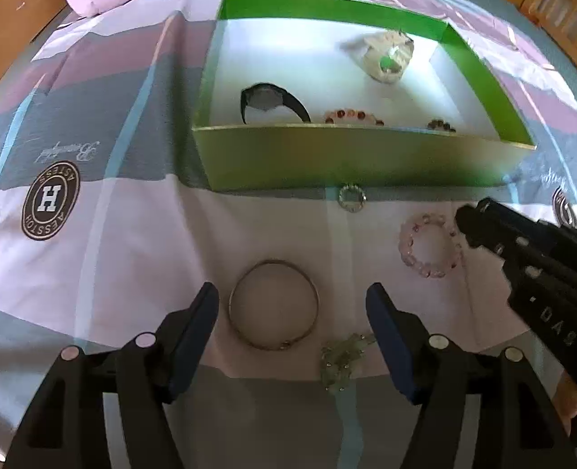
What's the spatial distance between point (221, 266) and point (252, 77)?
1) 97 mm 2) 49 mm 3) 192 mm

3

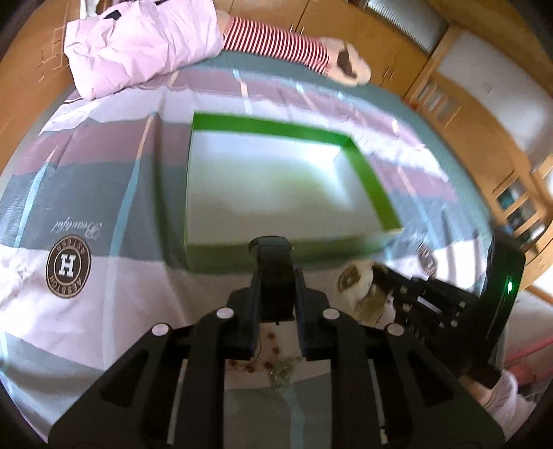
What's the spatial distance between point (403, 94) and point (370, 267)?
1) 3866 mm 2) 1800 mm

2

